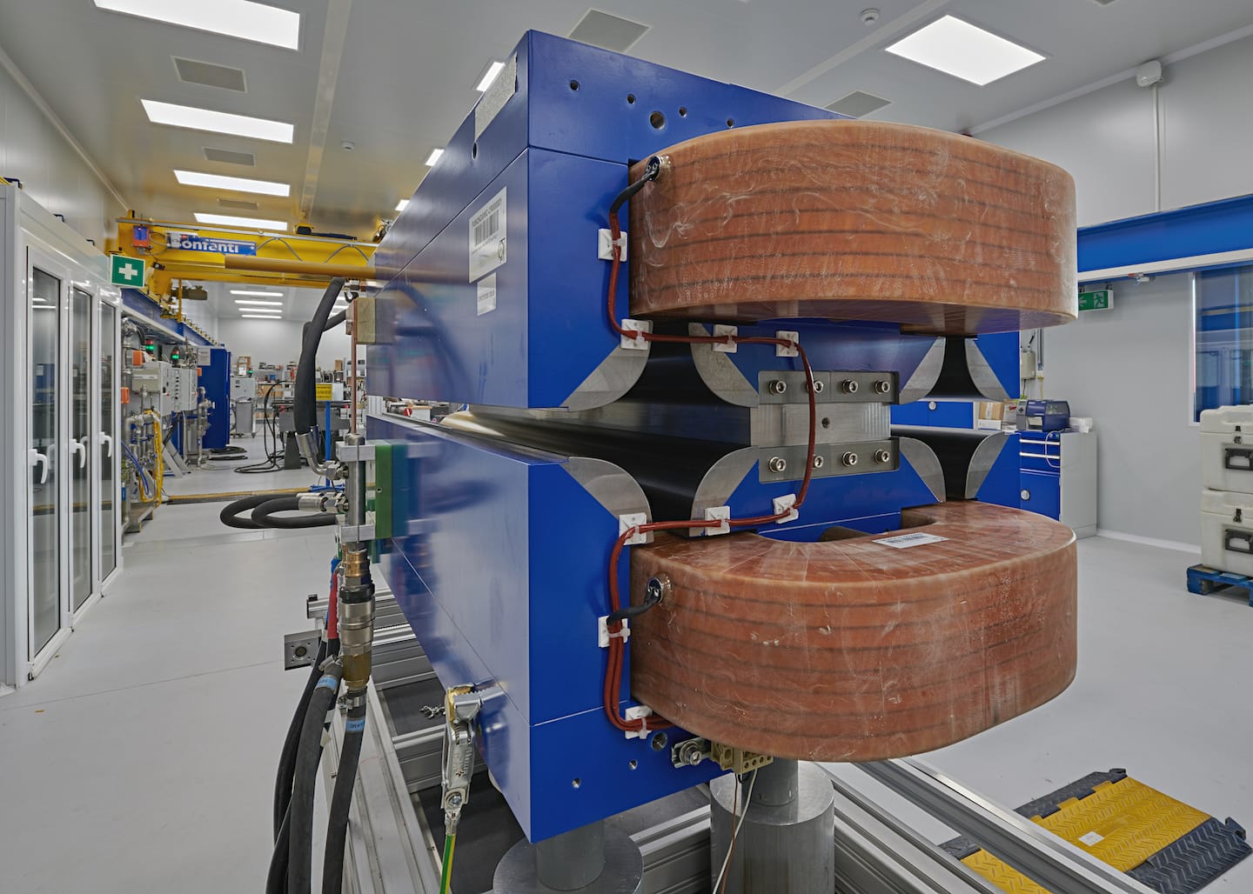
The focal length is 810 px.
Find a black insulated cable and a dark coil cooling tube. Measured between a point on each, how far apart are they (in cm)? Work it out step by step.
Black insulated cable: pixel (310, 782), depth ~ 119.6 cm
Dark coil cooling tube: pixel (307, 375), depth ~ 148.8 cm
Difference across the image ~ 64.0 cm
Depth difference = 148.8 - 119.6 = 29.2 cm
Total distance = sqrt(difference across the image**2 + depth difference**2) = sqrt(64.0**2 + 29.2**2) = 70.3 cm
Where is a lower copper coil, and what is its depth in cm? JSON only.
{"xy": [860, 634], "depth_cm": 76.7}
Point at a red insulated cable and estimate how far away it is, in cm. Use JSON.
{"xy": [686, 523], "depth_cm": 90.6}
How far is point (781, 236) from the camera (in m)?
0.770
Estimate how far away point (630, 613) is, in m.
0.857
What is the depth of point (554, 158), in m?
0.863
